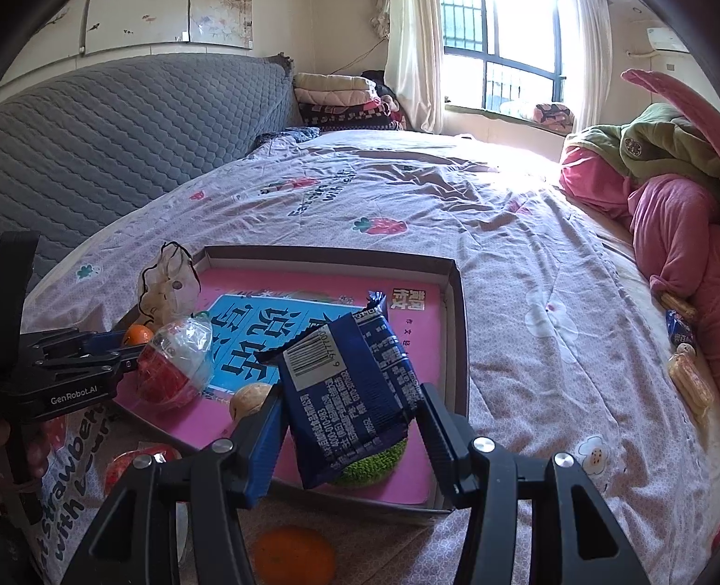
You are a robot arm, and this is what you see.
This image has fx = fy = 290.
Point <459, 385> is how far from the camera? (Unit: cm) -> 15.9
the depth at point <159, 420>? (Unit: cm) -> 15.6
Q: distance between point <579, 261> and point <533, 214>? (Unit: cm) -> 15.4
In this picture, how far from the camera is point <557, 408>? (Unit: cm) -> 15.6
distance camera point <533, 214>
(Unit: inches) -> 17.2
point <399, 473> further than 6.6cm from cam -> Yes
